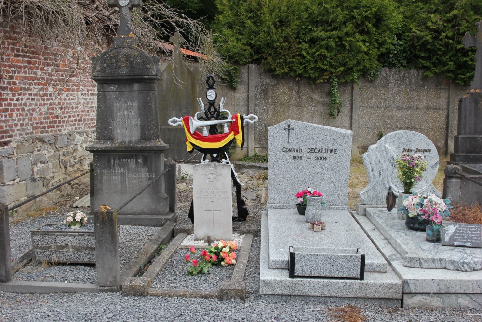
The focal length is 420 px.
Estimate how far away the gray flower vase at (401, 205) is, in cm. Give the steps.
Edges: (405, 193), (398, 218)
Physical span ≈ 37.0 cm
Span in pixels = √((405 - 398)² + (218 - 193)²) = 26 px
Distance from the camera = focal length · physical span / span in pixels = 420 · 37.0 / 26 = 597.7 cm
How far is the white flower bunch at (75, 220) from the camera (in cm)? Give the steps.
Edges: (63, 220), (86, 220)
Physical span ≈ 27.1 cm
Span in pixels = 86 - 63 = 23 px
Distance from the camera = focal length · physical span / span in pixels = 420 · 27.1 / 23 = 494.9 cm
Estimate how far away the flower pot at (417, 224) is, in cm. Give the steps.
Edges: (405, 219), (430, 223)
Physical span ≈ 31.5 cm
Span in pixels = √((430 - 405)² + (223 - 219)²) = 25 px
Distance from the camera = focal length · physical span / span in pixels = 420 · 31.5 / 25 = 529.2 cm
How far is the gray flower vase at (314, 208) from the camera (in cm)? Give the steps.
Edges: (314, 195), (312, 222)
Physical span ≈ 36.0 cm
Span in pixels = √((314 - 312)² + (222 - 195)²) = 27 px
Distance from the camera = focal length · physical span / span in pixels = 420 · 36.0 / 27 = 560.0 cm
